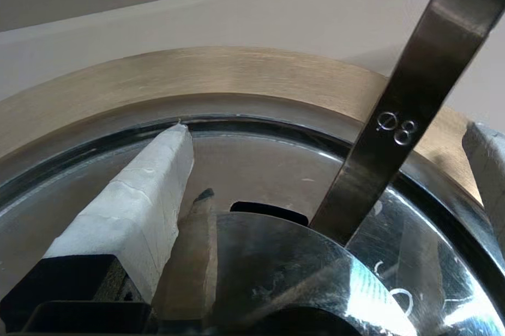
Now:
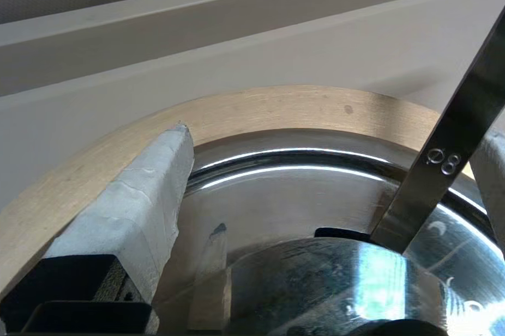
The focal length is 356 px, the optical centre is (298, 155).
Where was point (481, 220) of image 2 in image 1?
[422, 196]
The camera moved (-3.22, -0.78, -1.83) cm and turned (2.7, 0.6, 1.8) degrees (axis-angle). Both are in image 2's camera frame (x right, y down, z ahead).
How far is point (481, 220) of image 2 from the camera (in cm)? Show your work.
In image 1: (422, 196)
Lens distortion: small
With the camera's turn undone = (422, 196) rotated by (-2.7, -0.6, -1.8) degrees = (420, 209)
Disparity in x = 420 - 481 = -61 px
Pixels from centre = 420 - 298 = 122 px
Depth = (focal length * move right - pixels from centre * move ahead) / disparity = (356 * (-3.22) - 122 * (-1.83)) / (-61) = (-1146.32 - (-223.26)) / (-61) = -923.06 / (-61) = 15.1 cm
